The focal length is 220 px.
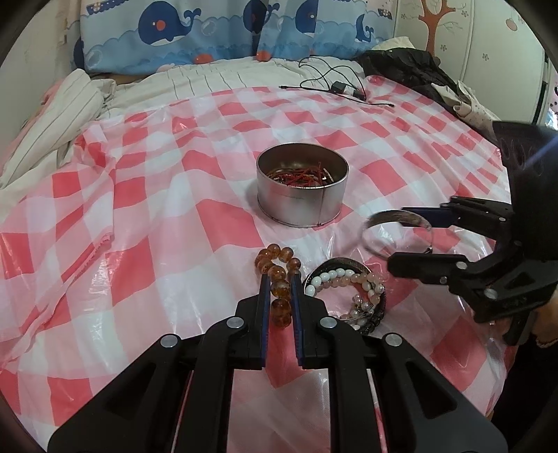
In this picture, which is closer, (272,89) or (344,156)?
(344,156)

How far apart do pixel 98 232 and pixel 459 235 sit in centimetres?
41.9

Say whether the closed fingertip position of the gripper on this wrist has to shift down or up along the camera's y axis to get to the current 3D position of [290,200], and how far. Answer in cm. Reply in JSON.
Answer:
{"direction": "up", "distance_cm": 5.9}

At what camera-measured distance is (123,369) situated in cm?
10.7

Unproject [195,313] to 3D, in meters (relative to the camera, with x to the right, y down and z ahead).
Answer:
(-0.060, 0.063, 0.140)

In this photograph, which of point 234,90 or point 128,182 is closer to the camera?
point 128,182

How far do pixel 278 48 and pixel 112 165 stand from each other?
0.862 metres

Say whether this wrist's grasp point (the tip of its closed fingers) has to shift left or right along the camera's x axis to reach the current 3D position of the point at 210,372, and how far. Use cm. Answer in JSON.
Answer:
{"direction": "left", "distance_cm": 2.0}

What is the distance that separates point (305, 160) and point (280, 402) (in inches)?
9.92

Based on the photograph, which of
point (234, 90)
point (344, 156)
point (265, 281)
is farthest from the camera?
point (234, 90)

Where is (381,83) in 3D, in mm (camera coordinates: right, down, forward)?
(401, -557, 627)

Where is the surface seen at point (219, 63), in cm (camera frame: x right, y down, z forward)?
(-24.6, -69.9, 69.7)

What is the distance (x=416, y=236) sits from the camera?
0.696ft

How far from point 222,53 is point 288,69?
37.2 cm

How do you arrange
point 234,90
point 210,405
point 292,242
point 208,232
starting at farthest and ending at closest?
point 234,90 → point 292,242 → point 208,232 → point 210,405

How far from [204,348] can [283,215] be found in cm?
16.3

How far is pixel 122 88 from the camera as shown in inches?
21.66

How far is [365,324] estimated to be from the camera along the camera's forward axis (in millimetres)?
145

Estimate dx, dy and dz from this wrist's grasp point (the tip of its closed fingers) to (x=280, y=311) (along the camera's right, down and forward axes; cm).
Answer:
(0.2, 1.6, -0.6)

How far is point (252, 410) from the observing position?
0.320 ft

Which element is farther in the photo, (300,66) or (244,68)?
(300,66)

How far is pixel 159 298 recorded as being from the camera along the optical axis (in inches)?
5.53

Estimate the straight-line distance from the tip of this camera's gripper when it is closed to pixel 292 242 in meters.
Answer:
0.078

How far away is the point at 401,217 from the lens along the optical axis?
0.166m

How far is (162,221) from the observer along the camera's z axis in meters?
0.179

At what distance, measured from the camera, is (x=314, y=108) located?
430 mm

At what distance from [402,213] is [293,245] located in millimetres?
105
